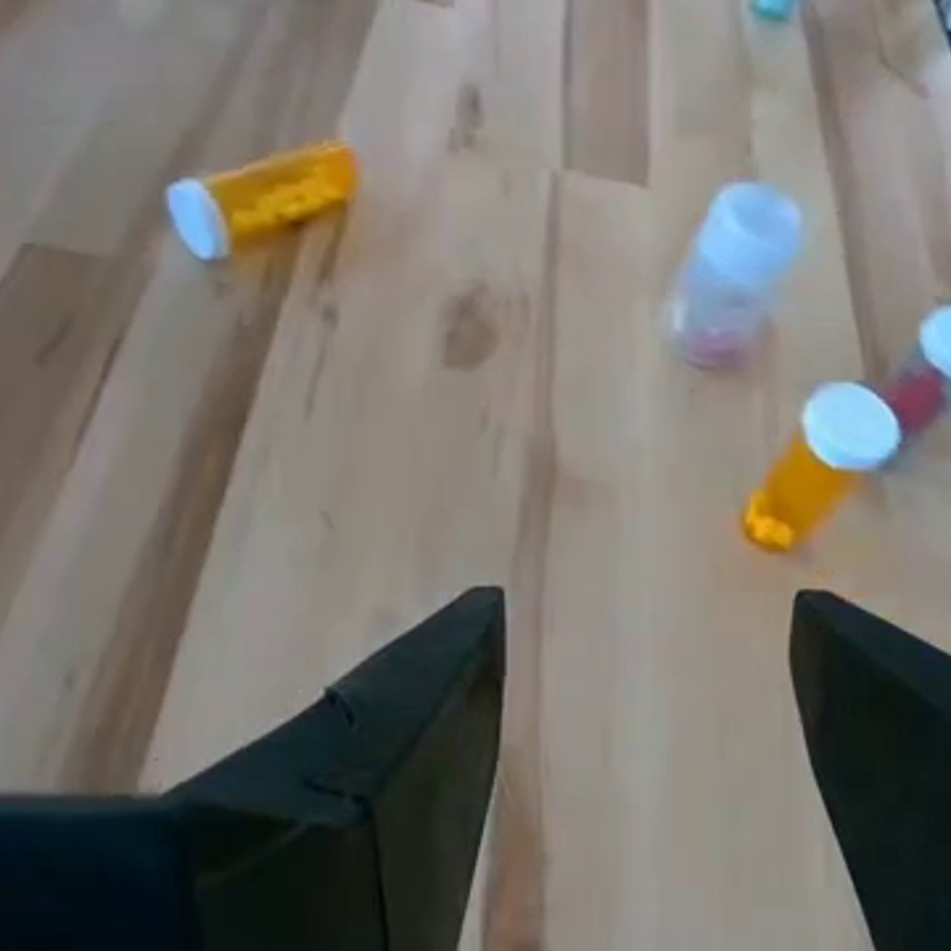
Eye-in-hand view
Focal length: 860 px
Should the camera swing left or right to carry the white cap at x=849, y=421 away from the centre of the view? Answer: left
Someone named the side of the white cap at x=849, y=421 that the orange bottle at x=231, y=207 is on and got it wrong. Which side did they name, left or right? Answer: right
Sliding the orange bottle at x=231, y=207 straight sideways out of the frame, which way is the longer trip, left or right? Answer: right
